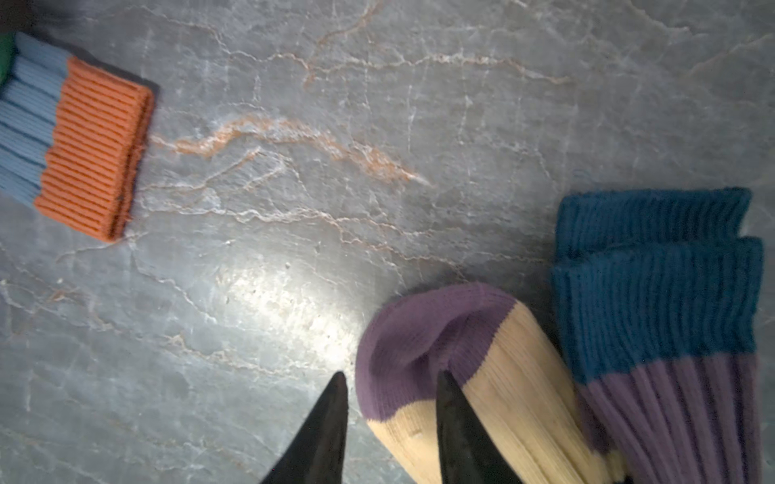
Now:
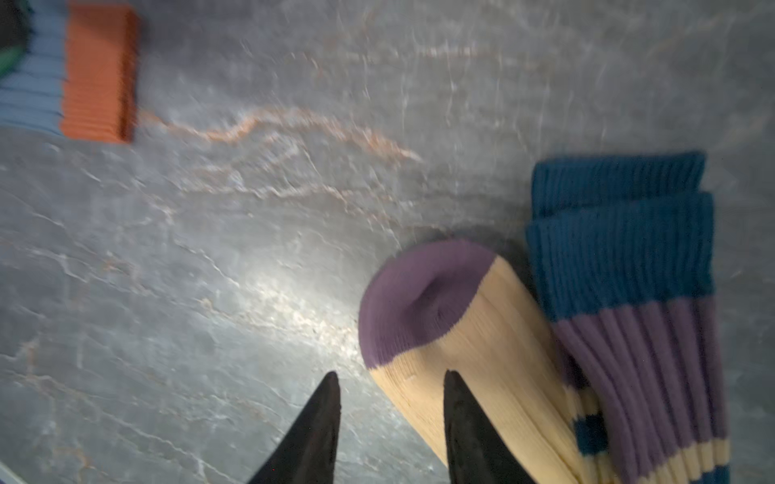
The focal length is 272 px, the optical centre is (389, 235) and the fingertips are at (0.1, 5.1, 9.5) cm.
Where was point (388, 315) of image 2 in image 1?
[391, 364]
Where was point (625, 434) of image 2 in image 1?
out of view
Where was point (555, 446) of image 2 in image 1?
out of view
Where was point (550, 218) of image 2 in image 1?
[580, 263]
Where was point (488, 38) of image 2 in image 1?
[510, 46]
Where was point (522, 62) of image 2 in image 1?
[547, 76]
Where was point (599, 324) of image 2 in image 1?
[631, 384]
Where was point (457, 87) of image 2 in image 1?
[473, 102]
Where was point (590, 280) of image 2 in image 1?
[620, 332]
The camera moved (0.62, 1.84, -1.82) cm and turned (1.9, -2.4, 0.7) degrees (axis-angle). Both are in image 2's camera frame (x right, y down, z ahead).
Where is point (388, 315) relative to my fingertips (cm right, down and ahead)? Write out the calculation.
Same point in image 1: (391, 364)
Lens distortion: small
Without the rotation = (391, 364) rotated by (-1.9, 2.4, -0.7) degrees = (404, 375)
Shift in y = 375 - 315 = 60 px
Pixels from centre = 375 - 235 = 140 px
Depth = (focal length * move down - pixels from centre * move ahead) / shift = (272 * 1.84 - 140 * (-1.82)) / 60 = (500.48 - (-254.8)) / 60 = 755.28 / 60 = 12.6 cm
Right of the camera ≈ 0.0 cm
Down from the camera ≈ 3.5 cm
Offset = (right, down, depth) - fingertips = (0.0, 3.5, 12.6) - (0.1, 5.1, 9.5) = (-0.1, -1.6, 3.1) cm
Would the fingertips close on that exact spot? no
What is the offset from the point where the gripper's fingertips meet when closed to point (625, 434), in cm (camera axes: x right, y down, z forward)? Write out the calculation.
Same point in image 1: out of view, so can't triangulate
Depth by eye ≈ 9.8 cm
Right of the camera ≈ 8.5 cm
Down from the camera ≈ 6.8 cm
Offset = (right, down, depth) - fingertips = (8.5, 6.8, 9.8) - (0.1, 5.1, 9.5) = (8.4, 1.7, 0.3) cm
Would the fingertips close on that exact spot? no
